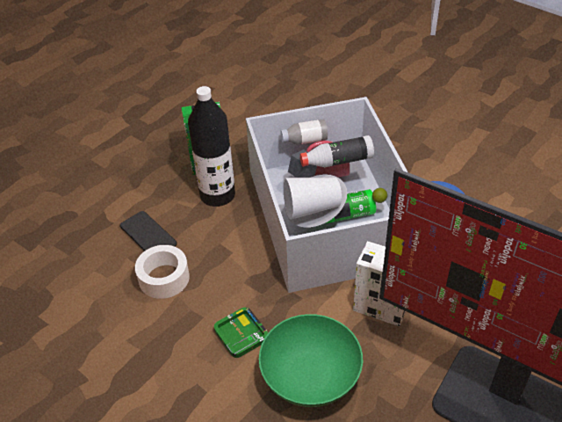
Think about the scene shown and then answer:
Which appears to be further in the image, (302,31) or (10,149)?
(302,31)

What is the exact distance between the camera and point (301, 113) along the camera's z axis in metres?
1.668

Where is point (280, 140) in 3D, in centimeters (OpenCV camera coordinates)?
(-0.1, -17.4, 171.1)

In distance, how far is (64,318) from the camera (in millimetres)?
1469

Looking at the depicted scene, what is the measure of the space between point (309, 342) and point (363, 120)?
612 mm

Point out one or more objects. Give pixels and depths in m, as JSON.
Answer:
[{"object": "bottle", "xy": [339, 152], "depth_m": 1.572}, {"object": "block", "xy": [299, 167], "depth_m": 1.617}]

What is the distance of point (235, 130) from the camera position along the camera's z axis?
188.3 cm

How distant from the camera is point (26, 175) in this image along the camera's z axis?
1.785 metres

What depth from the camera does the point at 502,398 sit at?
4.258ft

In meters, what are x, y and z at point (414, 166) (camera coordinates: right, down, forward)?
(0.337, -0.112, 1.761)

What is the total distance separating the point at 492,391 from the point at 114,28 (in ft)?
5.366

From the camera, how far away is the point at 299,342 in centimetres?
139.2

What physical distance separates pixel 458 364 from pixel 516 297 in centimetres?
30.7

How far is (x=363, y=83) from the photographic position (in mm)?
2015

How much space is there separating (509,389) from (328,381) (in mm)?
333

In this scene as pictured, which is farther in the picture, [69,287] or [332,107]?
[332,107]

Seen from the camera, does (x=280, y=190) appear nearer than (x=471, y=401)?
No

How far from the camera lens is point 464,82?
2002mm
